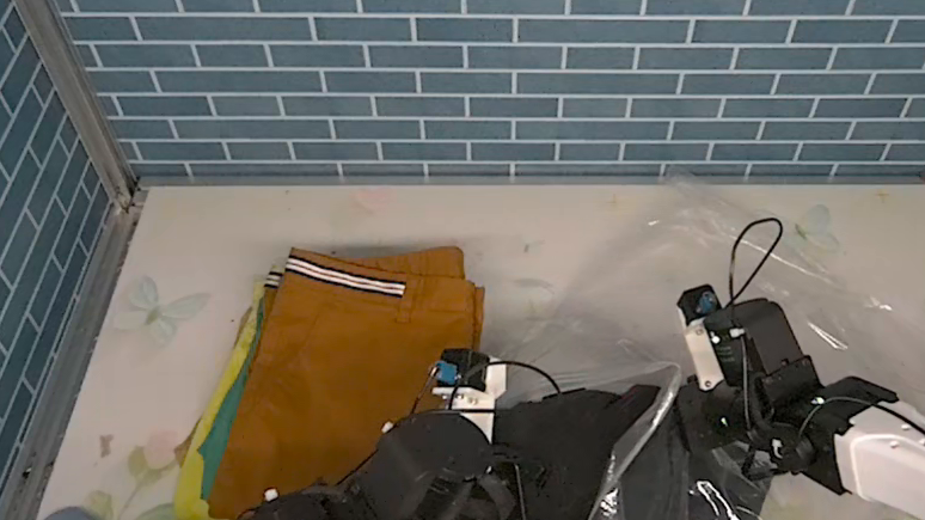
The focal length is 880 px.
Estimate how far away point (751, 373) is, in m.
0.699
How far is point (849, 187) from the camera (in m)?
1.246
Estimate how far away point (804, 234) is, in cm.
117.9
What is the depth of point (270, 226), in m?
1.186
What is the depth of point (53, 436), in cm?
100.8
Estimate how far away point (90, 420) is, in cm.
99.6
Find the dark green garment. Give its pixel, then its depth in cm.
(212, 459), 87.7 cm
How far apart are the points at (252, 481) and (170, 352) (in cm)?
29.1
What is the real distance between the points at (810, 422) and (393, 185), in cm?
76.2
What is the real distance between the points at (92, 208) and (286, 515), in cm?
81.8
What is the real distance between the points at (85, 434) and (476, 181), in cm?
60.1
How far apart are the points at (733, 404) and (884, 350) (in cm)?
40.1
